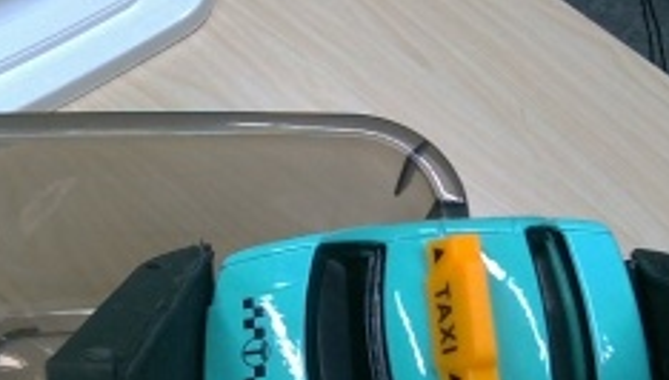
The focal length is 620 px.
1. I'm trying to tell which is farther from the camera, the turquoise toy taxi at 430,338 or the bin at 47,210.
The bin.
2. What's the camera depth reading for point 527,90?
0.390 m.
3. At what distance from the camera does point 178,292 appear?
0.077 m.
